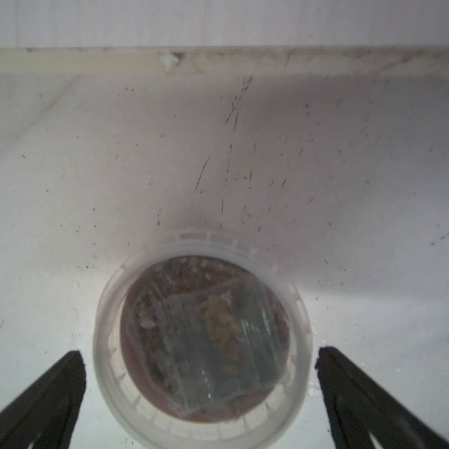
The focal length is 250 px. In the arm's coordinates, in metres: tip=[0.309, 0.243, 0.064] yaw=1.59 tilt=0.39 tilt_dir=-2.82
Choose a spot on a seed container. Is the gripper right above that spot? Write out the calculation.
Seed container: pixel (201, 338)
Going straight down, the gripper lands at: (200, 362)
Offset right in the picture ≈ 0.002 m
Offset up in the picture ≈ 0.015 m
Picture right, in the arm's axes = (cos(yaw), sin(yaw)) = (cos(1.59), sin(1.59)) = (-0.019, 1.000)
Picture up, in the arm's axes = (-sin(yaw), cos(yaw)) = (-1.000, -0.019)
Move = offset right × picture right + offset up × picture up = 0.002 × (-0.019, 1.000) + 0.015 × (-1.000, -0.019) = (-0.015, 0.002) m
Goal = tip + move = (0.309, 0.243) + (-0.015, 0.002) = (0.294, 0.245) m
Distance to move = √((-0.015)² + 0.002²) = 0.015 m
Lined up (within 0.02 m)? 0.015 < 0.02, so yes
